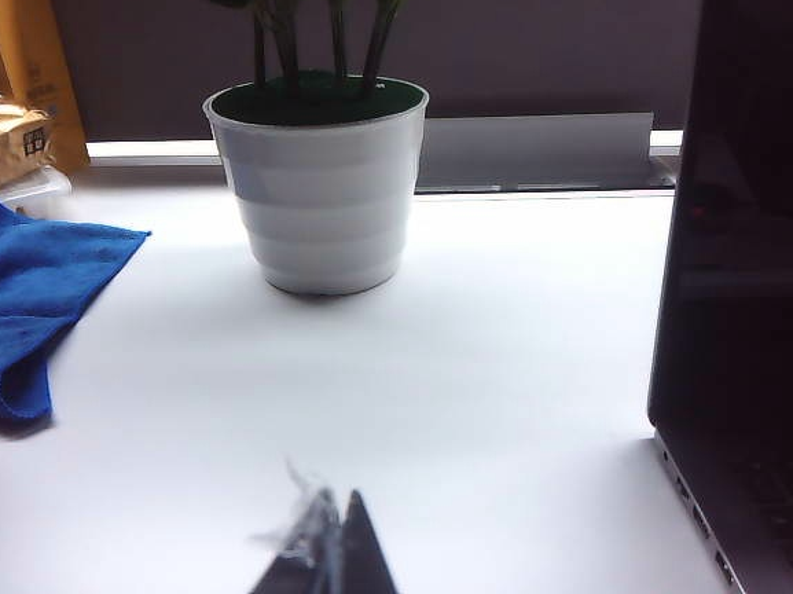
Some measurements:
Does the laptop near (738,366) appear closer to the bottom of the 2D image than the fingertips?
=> No.
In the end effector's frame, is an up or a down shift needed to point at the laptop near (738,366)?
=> In the tool frame, the vertical direction toward the laptop near (738,366) is down.
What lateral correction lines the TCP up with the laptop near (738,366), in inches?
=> It's 6.5 in to the right.
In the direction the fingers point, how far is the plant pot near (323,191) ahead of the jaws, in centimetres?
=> 30.3 cm forward.
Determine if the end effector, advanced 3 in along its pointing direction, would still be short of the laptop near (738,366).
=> Yes
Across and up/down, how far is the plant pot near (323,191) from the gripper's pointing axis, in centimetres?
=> You'd move 4.1 cm to the left and 7.1 cm down.
